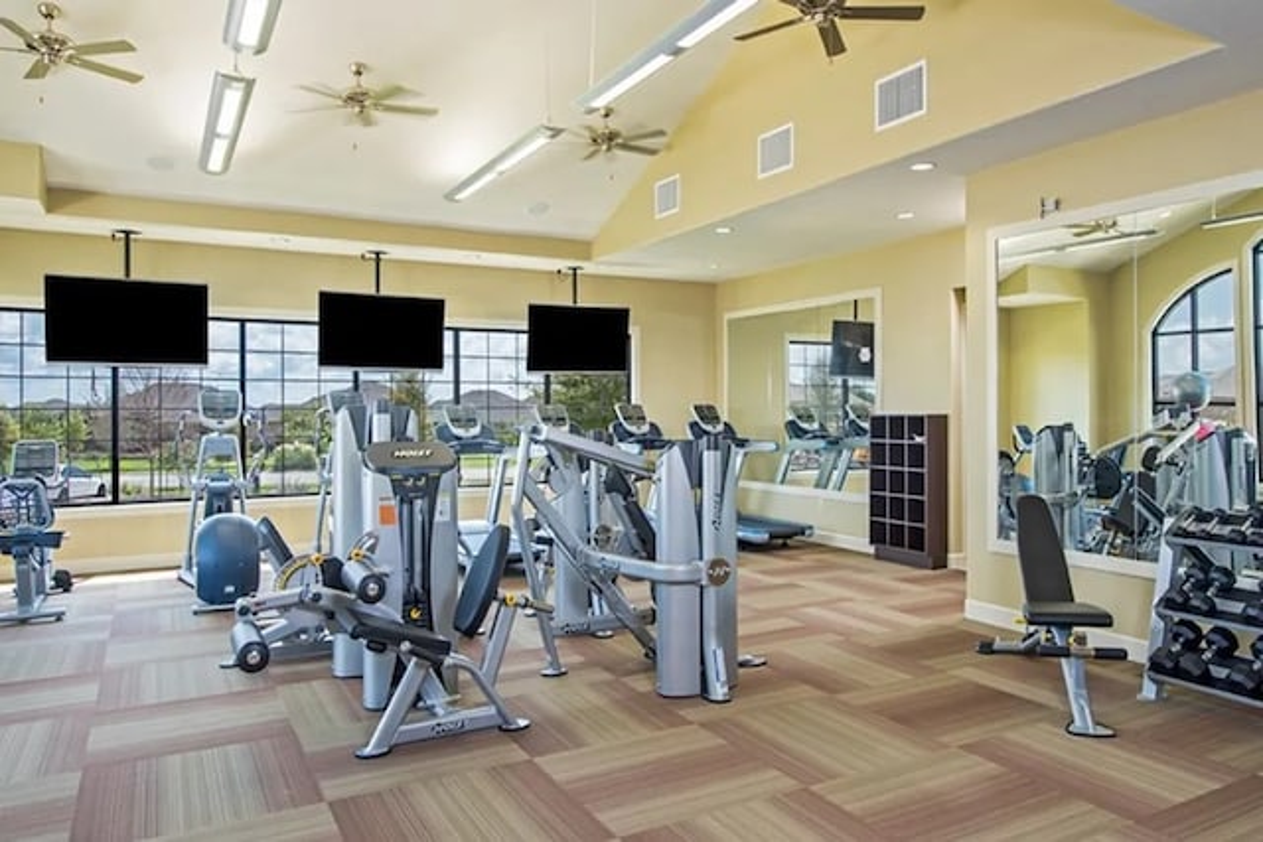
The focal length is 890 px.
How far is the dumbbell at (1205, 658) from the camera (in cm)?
426.2
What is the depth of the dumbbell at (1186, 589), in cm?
434.8
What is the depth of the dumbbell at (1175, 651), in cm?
435.5
